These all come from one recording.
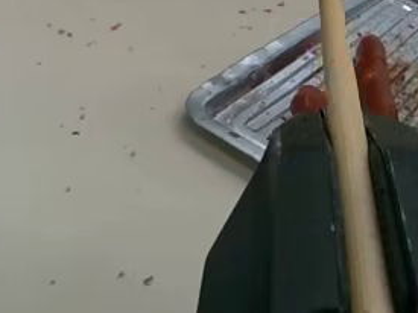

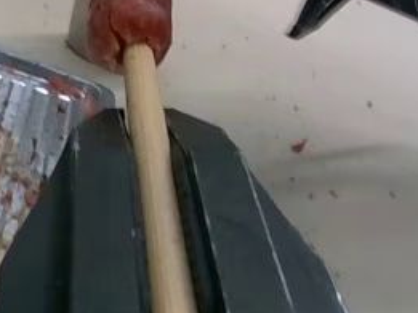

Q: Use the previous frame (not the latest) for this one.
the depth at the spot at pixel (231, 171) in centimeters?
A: Approximately 23.9 cm.
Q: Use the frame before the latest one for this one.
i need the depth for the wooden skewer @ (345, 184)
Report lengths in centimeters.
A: Somewhere near 7.3 cm.
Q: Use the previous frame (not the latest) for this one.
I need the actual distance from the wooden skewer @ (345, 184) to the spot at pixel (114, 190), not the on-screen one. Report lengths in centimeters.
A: Just about 15.8 cm.
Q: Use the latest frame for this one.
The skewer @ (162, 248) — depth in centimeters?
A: The camera is 6.9 cm from the skewer @ (162, 248).
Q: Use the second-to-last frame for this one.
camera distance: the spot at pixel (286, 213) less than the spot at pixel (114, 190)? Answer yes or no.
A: yes
